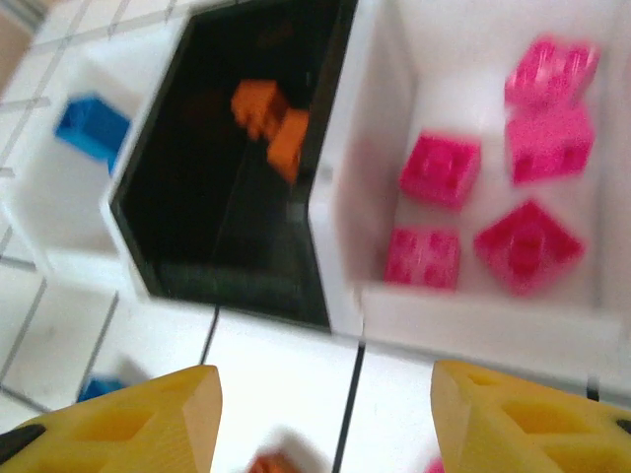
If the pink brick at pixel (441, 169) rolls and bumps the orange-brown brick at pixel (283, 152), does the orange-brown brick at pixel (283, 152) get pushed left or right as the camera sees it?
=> left
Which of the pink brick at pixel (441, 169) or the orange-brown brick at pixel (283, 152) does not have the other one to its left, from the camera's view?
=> the orange-brown brick
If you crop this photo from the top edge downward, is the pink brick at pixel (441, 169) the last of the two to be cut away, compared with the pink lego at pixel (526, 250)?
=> no
